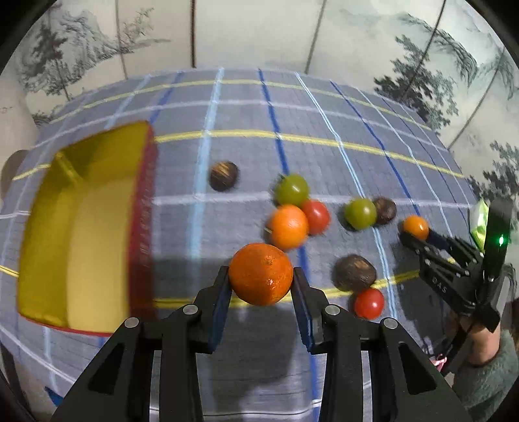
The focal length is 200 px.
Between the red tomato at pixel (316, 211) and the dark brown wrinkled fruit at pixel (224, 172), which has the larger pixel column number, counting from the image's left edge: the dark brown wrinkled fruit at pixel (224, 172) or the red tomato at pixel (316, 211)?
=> the red tomato
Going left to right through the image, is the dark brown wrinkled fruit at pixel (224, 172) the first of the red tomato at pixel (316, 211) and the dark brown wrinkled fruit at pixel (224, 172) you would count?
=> yes
